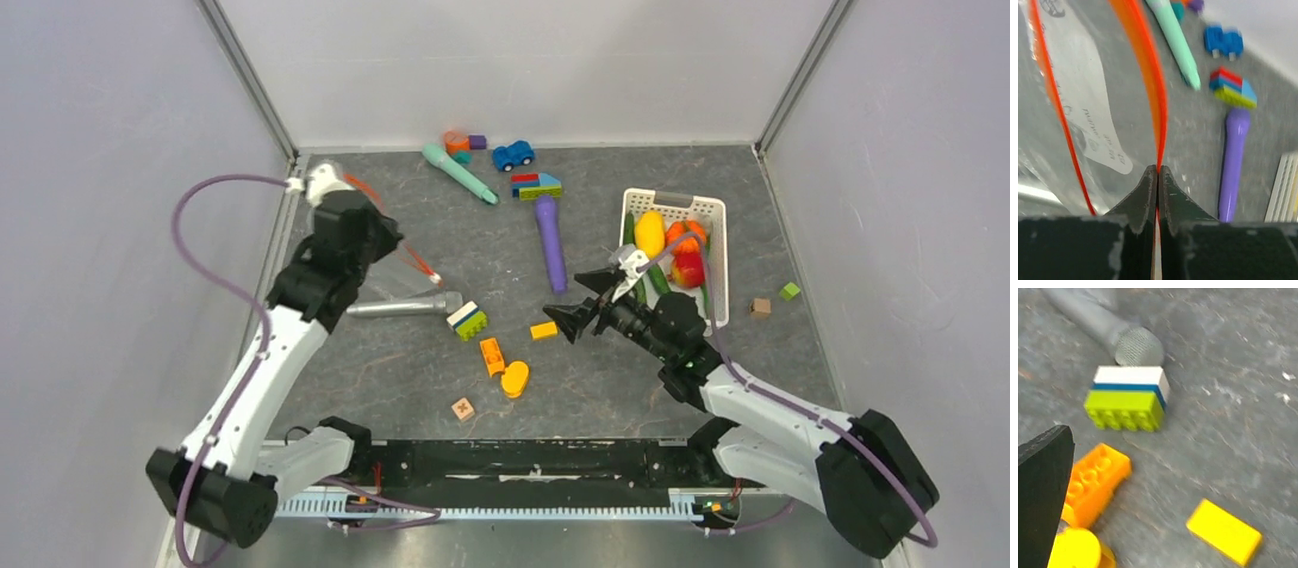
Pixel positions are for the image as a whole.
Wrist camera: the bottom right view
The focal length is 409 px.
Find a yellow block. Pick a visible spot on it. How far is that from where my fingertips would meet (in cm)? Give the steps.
Where the fingertips would meet: at (1187, 432), depth ≈ 15.0 cm
Yellow block: at (1223, 532), depth ≈ 29.1 cm
Ahead = object depth - fingertip depth = 29.1 - 15.0 = 14.1 cm
Right of the fingertips ≈ 2.4 cm
Down from the fingertips ≈ 8.8 cm
Straight-line distance = sqrt(ahead^2 + right^2 + down^2) = sqrt(14.1^2 + 2.4^2 + 8.8^2) = 16.8 cm
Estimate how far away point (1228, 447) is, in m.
0.347
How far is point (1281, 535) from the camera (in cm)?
29.5
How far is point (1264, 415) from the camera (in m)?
0.359
